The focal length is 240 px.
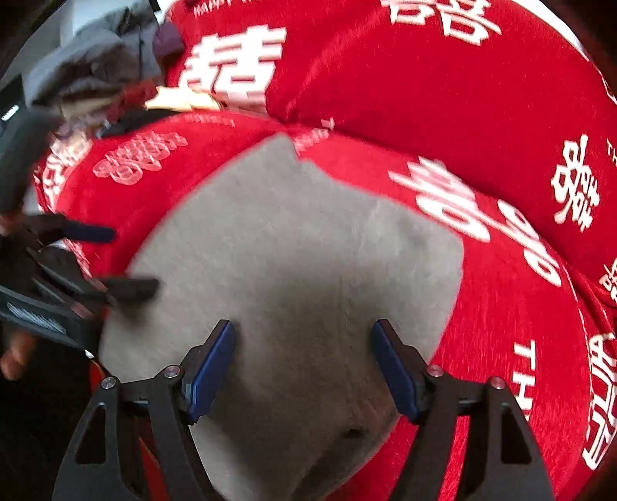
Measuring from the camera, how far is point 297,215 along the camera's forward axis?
187mm

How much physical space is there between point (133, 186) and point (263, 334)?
339 millimetres

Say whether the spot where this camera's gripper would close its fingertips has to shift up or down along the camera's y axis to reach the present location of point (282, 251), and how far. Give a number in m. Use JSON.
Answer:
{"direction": "up", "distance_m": 0.045}

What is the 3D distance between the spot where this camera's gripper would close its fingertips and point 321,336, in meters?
0.010

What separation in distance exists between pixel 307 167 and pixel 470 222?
219 mm

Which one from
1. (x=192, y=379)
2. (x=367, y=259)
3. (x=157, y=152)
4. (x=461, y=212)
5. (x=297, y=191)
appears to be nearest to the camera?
(x=192, y=379)

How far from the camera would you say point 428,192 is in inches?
11.59

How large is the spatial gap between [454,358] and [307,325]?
11.0cm

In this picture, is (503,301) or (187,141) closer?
(503,301)

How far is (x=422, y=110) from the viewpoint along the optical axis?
311 millimetres

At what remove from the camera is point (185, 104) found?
488 millimetres

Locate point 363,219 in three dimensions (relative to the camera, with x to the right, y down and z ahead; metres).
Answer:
(0.045, -0.035, 0.184)

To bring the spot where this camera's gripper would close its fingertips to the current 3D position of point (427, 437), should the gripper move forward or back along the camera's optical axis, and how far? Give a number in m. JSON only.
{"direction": "back", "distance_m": 0.081}

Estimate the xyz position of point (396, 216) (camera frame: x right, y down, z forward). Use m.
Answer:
(0.075, -0.040, 0.186)

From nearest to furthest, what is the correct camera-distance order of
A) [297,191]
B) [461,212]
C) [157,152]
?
[297,191] < [461,212] < [157,152]

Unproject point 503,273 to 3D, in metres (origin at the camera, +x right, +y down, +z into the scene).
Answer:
(0.219, 0.010, 0.197)

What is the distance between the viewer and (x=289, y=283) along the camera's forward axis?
152mm

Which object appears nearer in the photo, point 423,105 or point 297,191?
point 297,191

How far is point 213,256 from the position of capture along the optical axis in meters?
0.163

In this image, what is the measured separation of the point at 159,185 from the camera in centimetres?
30.2

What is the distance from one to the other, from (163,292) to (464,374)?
22.4 cm

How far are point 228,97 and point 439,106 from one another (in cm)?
49.4

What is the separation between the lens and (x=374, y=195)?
20.6cm

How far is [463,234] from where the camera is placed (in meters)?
0.234

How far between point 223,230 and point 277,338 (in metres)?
0.094

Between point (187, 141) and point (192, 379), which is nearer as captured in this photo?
point (192, 379)

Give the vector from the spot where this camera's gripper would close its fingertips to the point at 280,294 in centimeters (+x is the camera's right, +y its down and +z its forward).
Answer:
(-1.7, -1.7, 1.9)
